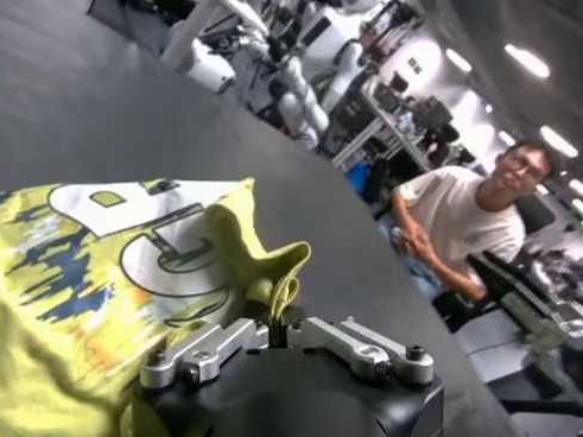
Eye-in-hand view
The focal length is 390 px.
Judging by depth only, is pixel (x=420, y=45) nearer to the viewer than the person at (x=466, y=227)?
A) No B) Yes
A
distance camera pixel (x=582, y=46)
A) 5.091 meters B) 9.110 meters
A
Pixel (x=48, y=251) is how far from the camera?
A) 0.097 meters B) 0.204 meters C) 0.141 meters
B
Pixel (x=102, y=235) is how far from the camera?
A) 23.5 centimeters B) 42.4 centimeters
A
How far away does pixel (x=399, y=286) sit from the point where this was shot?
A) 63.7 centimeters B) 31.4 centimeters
A
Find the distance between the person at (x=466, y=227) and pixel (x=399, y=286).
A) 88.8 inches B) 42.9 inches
B
